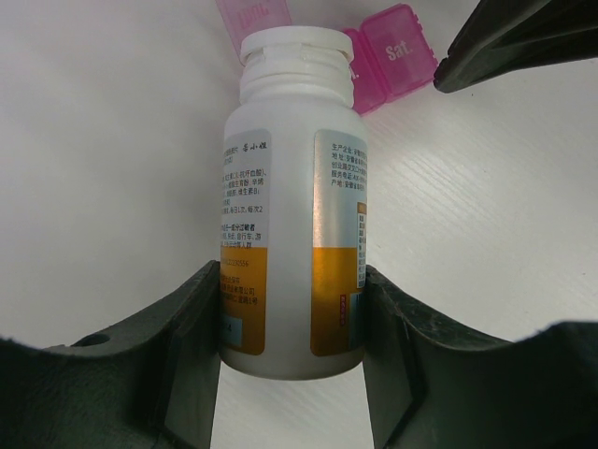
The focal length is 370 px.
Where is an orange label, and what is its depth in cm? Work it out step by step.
Location: (334, 281)
Endpoints: (337, 354), (341, 133)
Span in pixels = √((341 - 337)² + (354 - 133)²) = 221 px
True span ≈ 6.6 cm
Distance = focal length × true span / span in pixels = 370 × 6.6 / 221 = 11.0 cm
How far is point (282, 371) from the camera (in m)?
0.105
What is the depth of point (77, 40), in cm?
18.1
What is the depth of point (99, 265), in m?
0.185
